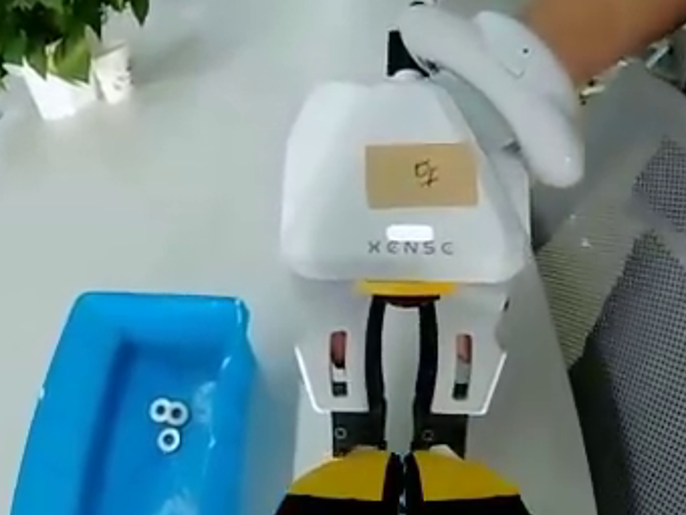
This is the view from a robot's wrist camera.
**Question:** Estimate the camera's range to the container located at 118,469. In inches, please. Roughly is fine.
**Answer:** approximately 8 inches

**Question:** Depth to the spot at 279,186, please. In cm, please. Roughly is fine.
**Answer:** approximately 38 centimeters

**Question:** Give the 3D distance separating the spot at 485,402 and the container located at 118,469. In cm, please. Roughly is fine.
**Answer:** approximately 21 centimeters

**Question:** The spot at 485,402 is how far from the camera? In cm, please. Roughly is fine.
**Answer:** approximately 16 centimeters

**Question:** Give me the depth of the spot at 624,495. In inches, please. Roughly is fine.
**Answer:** approximately 8 inches

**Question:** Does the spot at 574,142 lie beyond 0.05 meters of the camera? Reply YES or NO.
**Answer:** YES

